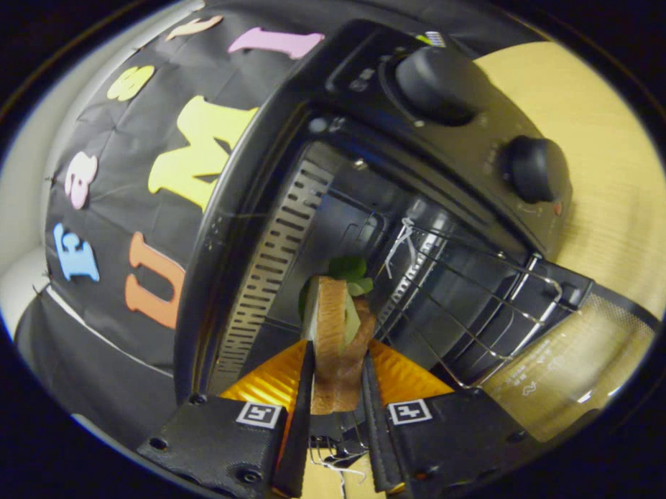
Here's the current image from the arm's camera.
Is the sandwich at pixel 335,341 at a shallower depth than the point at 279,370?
No
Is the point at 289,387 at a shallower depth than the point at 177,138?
Yes
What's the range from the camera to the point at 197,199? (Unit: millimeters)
603 mm
